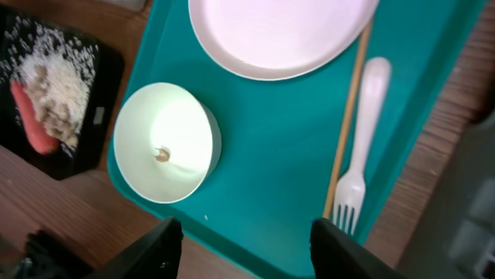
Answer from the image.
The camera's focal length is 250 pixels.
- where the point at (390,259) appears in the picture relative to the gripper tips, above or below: Below
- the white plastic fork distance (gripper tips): 164mm
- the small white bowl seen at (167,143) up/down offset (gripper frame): Down 58mm
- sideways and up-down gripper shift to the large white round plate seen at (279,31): Right 33mm; up 65mm
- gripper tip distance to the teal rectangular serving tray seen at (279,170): 164mm
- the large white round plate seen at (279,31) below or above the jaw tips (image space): Above
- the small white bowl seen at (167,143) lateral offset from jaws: Left 93mm
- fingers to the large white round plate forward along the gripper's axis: 200mm
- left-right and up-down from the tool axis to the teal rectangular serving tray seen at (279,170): Right 34mm; down 65mm
